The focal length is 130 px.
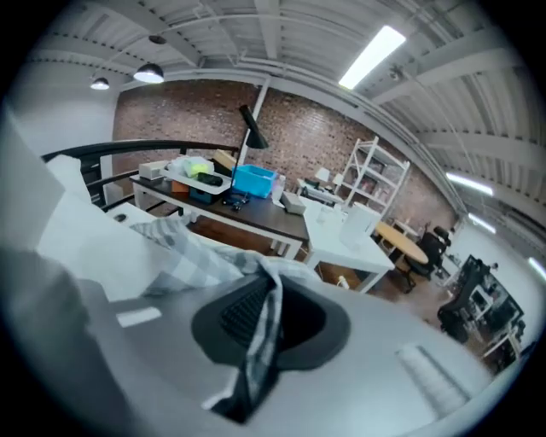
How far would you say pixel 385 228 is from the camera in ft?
4.897

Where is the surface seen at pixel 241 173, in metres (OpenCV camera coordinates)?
(-0.239, -0.273, 0.873)

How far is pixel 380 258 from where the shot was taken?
0.652 meters

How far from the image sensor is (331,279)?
1.426 m

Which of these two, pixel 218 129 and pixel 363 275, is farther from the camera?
pixel 218 129

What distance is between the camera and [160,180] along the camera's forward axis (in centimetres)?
66.6

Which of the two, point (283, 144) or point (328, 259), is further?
point (283, 144)

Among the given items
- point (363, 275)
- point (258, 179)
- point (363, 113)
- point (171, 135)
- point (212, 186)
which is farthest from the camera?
point (171, 135)

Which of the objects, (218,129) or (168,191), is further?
(218,129)

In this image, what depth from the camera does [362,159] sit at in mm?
2340

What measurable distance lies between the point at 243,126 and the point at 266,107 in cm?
61.8

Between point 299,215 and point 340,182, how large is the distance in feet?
5.383

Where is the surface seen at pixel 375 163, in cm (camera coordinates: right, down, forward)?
(225.5, -108.9, 233.4)

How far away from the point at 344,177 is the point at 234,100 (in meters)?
2.884

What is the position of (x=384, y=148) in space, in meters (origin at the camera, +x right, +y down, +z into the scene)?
(2.467, -1.426, 2.196)

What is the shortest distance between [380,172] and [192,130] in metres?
4.464

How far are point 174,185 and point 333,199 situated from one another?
2031 mm

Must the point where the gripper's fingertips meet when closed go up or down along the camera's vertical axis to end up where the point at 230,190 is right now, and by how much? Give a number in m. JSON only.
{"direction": "up", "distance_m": 0.168}

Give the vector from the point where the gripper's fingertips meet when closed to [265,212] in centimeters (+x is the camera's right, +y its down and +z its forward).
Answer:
(-4.5, -4.9, 62.7)

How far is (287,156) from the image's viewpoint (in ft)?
8.257

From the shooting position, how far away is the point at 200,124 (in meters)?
2.345

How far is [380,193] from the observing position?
210.9cm

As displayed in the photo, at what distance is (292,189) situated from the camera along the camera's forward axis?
2.766 m

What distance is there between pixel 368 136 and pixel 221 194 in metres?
3.105

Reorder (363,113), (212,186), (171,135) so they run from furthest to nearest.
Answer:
(171,135) > (363,113) > (212,186)

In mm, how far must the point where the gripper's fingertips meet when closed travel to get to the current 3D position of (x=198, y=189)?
652

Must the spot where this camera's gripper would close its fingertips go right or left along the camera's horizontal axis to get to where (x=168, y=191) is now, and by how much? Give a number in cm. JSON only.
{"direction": "left", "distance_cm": 59.3}
